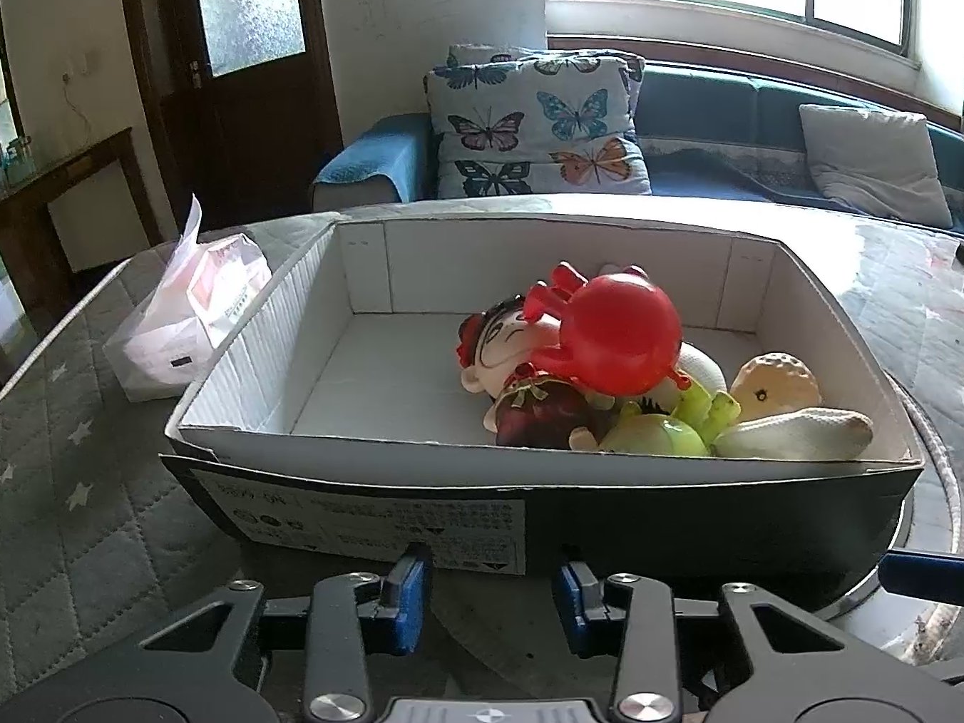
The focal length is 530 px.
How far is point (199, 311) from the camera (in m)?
0.279
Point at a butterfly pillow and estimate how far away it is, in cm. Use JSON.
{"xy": [533, 124], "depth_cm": 130.5}
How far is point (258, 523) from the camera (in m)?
0.193
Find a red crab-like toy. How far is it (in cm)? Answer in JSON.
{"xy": [621, 330], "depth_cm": 19.0}
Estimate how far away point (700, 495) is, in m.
0.148
